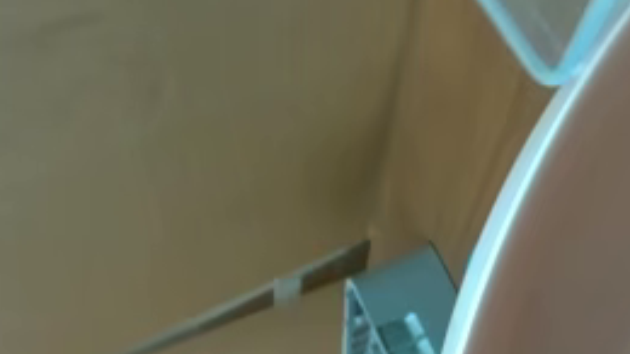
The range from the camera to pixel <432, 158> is 78cm.
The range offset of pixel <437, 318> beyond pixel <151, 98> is 17cm.
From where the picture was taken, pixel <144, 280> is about 99cm away.
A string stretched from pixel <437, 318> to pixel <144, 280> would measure 37cm.
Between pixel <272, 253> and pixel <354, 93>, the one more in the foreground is pixel <354, 93>.
